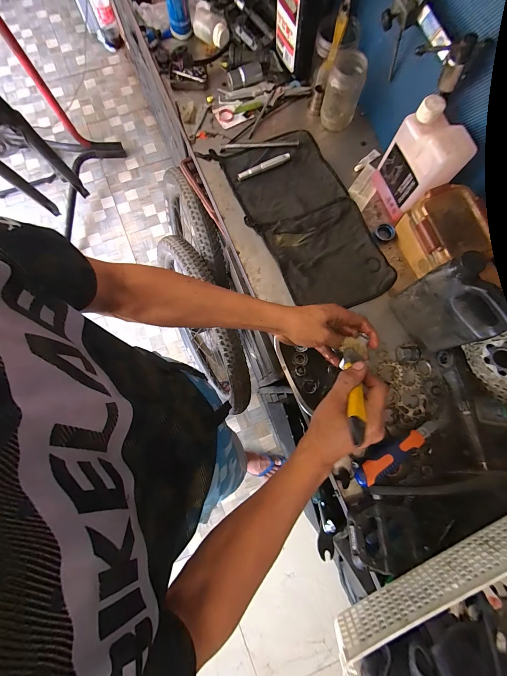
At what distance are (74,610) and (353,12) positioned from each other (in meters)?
0.949

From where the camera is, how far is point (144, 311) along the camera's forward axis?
381mm

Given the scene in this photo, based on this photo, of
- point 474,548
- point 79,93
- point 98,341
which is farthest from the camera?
point 79,93

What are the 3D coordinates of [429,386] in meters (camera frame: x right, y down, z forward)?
(0.339, 0.093, 0.535)

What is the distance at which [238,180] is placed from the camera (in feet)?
2.018

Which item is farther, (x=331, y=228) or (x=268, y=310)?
(x=331, y=228)

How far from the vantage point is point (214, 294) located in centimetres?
39.0

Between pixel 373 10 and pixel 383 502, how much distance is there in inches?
36.29

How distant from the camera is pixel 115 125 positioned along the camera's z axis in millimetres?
1600

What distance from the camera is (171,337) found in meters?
1.395

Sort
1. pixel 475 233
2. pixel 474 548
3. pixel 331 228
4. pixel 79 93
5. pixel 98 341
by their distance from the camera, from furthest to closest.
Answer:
1. pixel 79 93
2. pixel 331 228
3. pixel 475 233
4. pixel 474 548
5. pixel 98 341

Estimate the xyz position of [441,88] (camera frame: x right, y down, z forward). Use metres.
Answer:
(0.296, -0.393, 0.438)

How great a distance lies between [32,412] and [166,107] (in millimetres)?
1149

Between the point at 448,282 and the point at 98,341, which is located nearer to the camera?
the point at 98,341

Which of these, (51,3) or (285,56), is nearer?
(285,56)

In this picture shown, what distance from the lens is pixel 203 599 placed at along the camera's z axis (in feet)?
0.978

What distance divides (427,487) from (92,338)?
54.0cm

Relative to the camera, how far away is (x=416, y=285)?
0.471m

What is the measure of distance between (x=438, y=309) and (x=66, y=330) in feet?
1.664

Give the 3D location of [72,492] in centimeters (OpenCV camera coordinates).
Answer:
(-11.8, 10.1, 18.1)

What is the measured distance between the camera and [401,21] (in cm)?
44.0

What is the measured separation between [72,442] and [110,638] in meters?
0.119

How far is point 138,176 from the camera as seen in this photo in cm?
154.3
